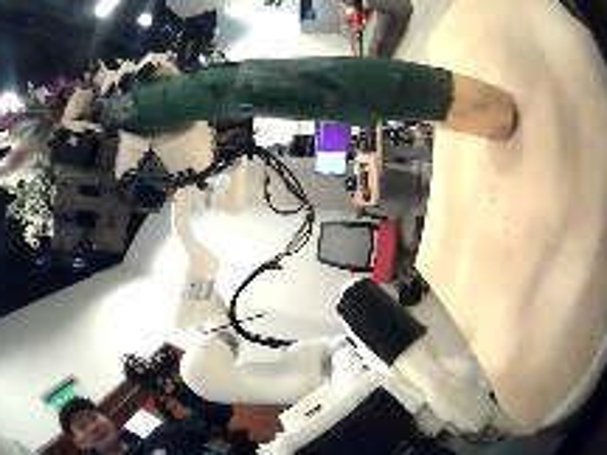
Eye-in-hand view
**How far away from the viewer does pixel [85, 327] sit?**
About 1.218 m.

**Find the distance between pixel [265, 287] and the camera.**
Close to 2.079 m.

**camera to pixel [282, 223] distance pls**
2.640 m from the camera.

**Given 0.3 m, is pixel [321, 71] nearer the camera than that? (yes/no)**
yes

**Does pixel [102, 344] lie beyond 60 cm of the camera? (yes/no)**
yes

